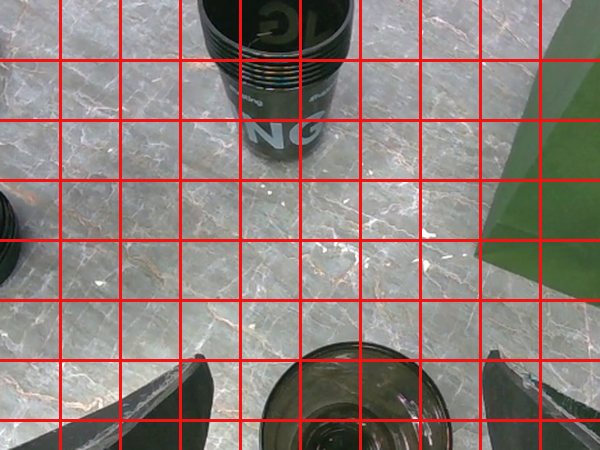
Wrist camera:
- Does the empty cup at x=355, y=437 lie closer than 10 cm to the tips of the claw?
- no
